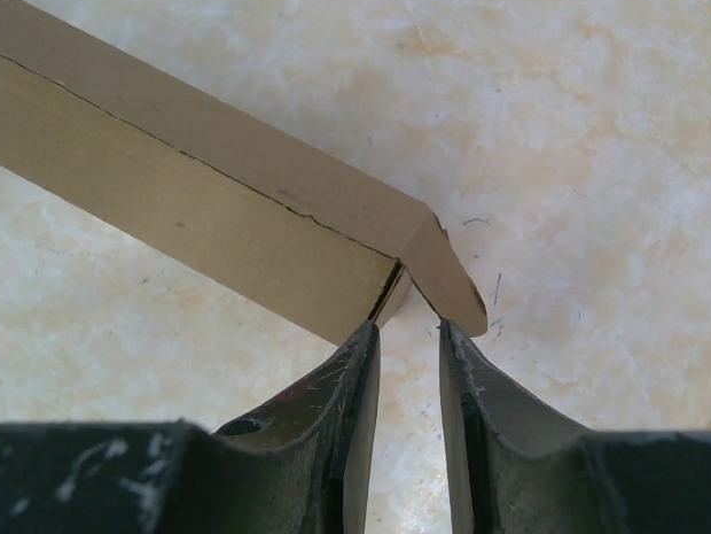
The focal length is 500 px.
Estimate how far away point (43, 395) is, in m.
0.372
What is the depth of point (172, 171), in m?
0.194
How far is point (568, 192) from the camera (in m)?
0.392
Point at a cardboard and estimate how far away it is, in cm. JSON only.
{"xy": [312, 238], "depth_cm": 19.4}
